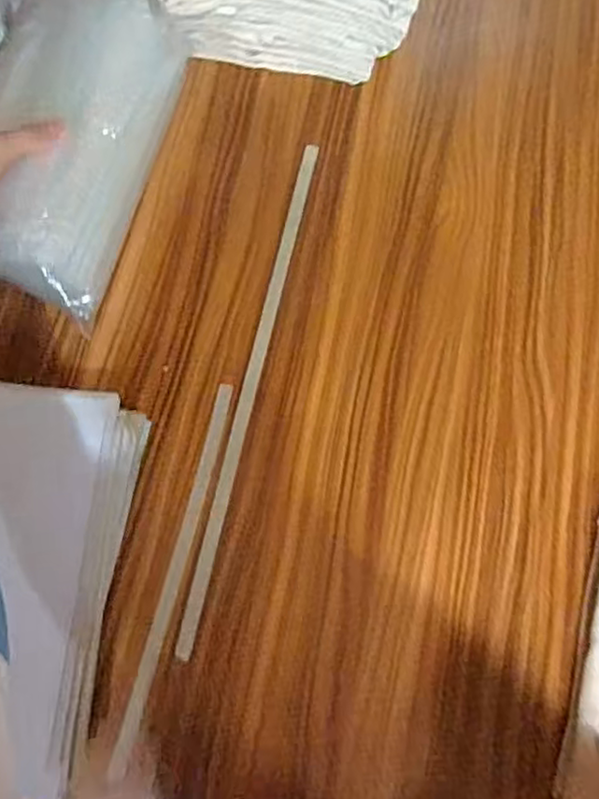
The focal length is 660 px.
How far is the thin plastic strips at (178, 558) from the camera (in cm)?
54.7
